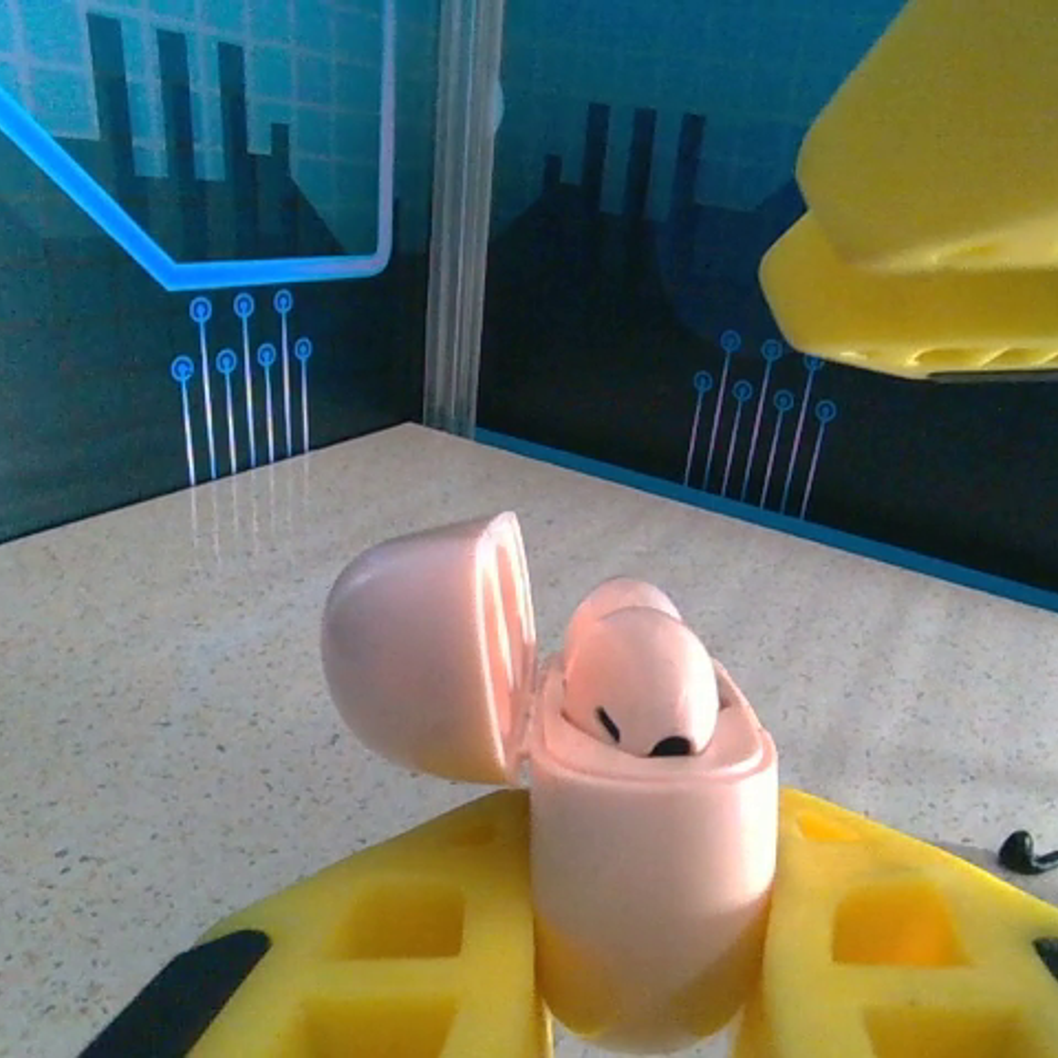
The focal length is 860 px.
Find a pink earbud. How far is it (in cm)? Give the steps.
Pixel: (642, 682)
Edge pixels: (565, 677), (715, 677)
Size in pixels = 715 − 565 = 150 px
Physical size ≈ 1.2 cm
Distance = focal length × physical size / size in pixels = 860 × 1.2 / 150 = 6.9 cm
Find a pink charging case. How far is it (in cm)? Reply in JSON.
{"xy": [651, 847], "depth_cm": 6.1}
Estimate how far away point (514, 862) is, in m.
0.071
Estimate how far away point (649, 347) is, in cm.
76.0
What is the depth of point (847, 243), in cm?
8.9
